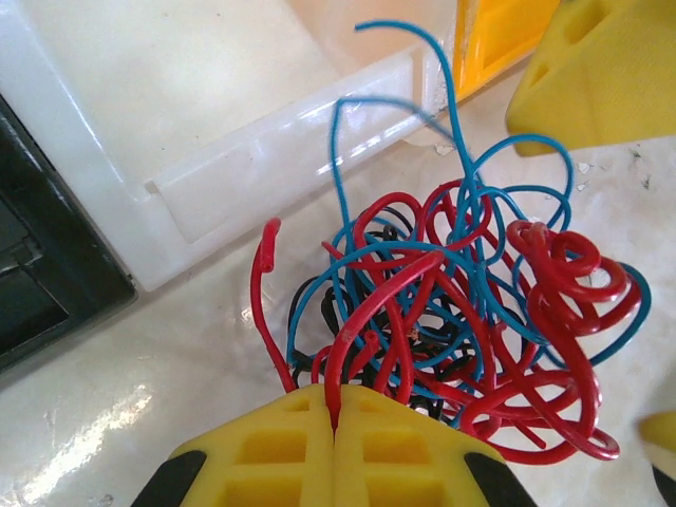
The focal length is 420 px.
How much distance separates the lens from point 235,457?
0.209ft

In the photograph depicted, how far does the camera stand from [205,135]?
150mm

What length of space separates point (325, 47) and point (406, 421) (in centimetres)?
15.5

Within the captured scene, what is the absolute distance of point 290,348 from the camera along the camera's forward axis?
13.4cm

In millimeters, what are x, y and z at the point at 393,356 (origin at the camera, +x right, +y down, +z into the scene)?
(15, 24, 101)

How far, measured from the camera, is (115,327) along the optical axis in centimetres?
13.0

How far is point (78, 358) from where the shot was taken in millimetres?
125

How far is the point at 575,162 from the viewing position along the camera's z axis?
0.679ft

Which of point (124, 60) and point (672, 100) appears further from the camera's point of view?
point (124, 60)

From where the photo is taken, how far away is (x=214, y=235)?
0.113 m

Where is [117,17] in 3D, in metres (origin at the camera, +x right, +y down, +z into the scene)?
(-0.077, -0.086, 0.148)

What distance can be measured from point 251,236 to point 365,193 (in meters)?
0.050

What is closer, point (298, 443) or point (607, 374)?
point (298, 443)

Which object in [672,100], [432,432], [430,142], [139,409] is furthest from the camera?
[430,142]

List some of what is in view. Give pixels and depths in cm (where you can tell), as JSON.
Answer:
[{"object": "black bin", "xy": [63, 265], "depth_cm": 9.1}, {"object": "cables", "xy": [444, 318]}, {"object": "clear white bin", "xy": [265, 174]}]

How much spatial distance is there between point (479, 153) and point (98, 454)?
186 millimetres

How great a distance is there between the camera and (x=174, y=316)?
0.136 m

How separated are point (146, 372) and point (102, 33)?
0.119 metres
